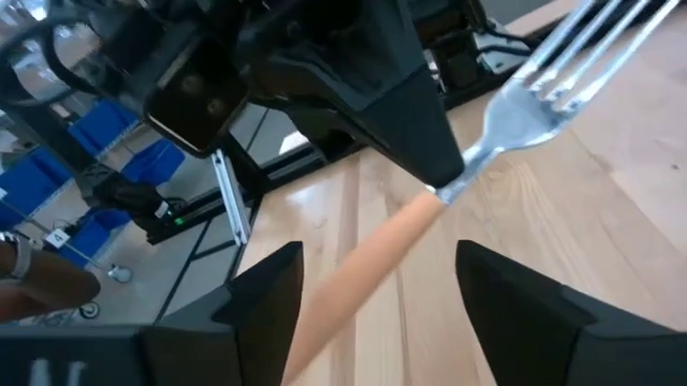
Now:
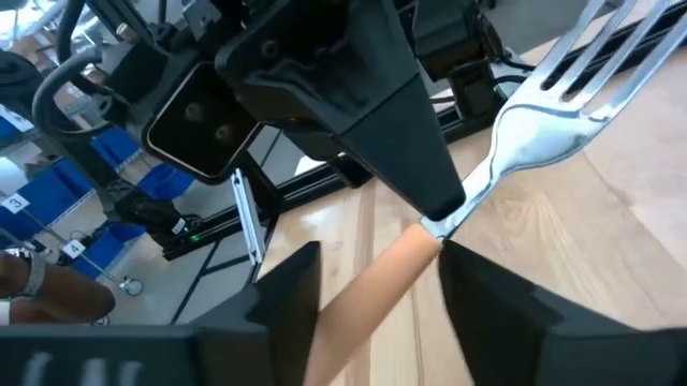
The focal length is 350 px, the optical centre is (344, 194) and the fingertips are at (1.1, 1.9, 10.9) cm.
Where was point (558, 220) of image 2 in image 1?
[540, 189]
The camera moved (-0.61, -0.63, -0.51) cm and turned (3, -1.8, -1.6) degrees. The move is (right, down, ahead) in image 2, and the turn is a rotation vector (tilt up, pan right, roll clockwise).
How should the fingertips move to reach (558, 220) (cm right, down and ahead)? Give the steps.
Same point in image 1: (540, 189)
Lens distortion: small
Corrected for the turn = (540, 189) rotated by (-3, 1.8, 1.6) degrees = (555, 213)
Shift in y = 213 - 220 = -7 px, too small to triangulate
Depth by eye ≈ 29.4 cm
Right of the camera ≈ 18.2 cm
Down from the camera ≈ 2.2 cm
Offset = (right, down, depth) - fingertips = (18.2, 2.2, 29.4) - (1.1, 1.9, 10.9) = (17.1, 0.3, 18.5) cm
Is that point where the fingertips would close? no
